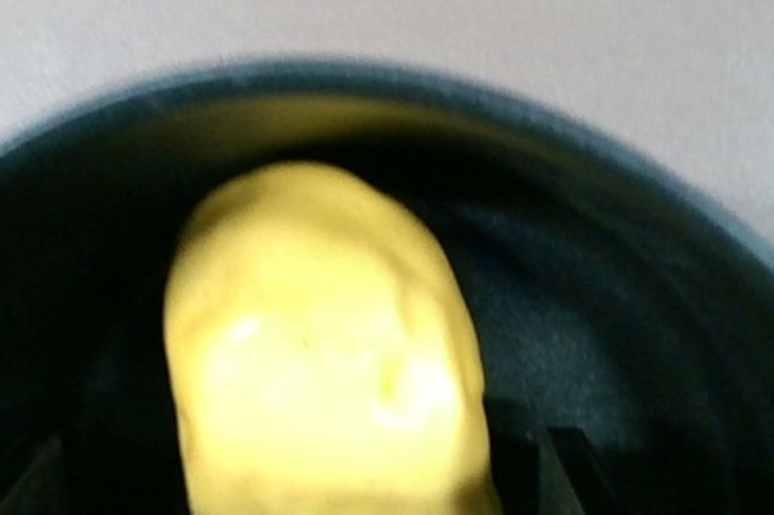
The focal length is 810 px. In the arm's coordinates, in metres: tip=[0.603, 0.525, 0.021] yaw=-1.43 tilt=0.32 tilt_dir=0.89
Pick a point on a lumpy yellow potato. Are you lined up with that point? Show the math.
Lumpy yellow potato: pixel (322, 342)
Spot straight below the gripper: (304, 447)
Gap right in the picture ≈ 0.012 m
Gap up in the picture ≈ 0.023 m
Picture right, in the arm's axes = (cos(yaw), sin(yaw)) = (cos(-1.43), sin(-1.43)) = (0.140, -0.990)
Picture up, in the arm's axes = (-sin(yaw), cos(yaw)) = (0.990, 0.140)
Move = gap right * picture right + gap up * picture up = 0.012 * (0.140, -0.990) + 0.023 * (0.990, 0.140) = (0.024, -0.009) m
Target = tip + move = (0.603, 0.525) + (0.024, -0.009) = (0.627, 0.516) m
Length of the move = sqrt(0.024^2 + (-0.009)^2) = 0.026 m
Lined up (within 0.02 m)? 0.026 >= 0.02, so no
